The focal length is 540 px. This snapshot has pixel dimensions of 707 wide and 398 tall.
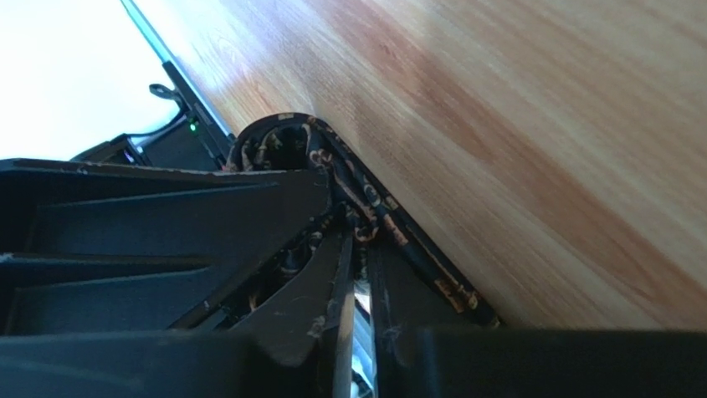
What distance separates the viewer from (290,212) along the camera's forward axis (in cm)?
13.5

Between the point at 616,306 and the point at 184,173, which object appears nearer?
the point at 616,306

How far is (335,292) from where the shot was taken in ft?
0.318

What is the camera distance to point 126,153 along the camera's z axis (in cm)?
49.8

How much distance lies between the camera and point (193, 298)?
4.89 inches

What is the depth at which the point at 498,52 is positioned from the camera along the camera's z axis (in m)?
0.059

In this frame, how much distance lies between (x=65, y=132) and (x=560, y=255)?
75.3 centimetres

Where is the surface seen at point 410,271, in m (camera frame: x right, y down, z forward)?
(0.011, 0.014, 0.108)

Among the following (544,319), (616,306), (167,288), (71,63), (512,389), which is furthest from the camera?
(71,63)

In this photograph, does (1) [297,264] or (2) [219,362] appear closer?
(2) [219,362]

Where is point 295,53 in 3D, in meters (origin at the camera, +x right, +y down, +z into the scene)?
(-0.014, -0.036, 0.132)

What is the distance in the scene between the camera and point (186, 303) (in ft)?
0.406

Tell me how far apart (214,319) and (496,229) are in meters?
0.065

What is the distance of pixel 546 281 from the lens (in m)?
0.084

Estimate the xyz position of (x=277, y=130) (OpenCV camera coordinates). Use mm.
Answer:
(-21, -19, 153)

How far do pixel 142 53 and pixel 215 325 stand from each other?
682mm

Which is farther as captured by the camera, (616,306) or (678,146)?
(616,306)

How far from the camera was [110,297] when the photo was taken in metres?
0.125

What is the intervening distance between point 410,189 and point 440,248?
17 mm

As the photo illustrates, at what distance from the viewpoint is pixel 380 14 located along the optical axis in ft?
0.261

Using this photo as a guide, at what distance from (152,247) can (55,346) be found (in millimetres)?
101

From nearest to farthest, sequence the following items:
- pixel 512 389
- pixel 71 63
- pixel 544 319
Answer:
pixel 512 389 < pixel 544 319 < pixel 71 63

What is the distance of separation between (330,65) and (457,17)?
55 millimetres
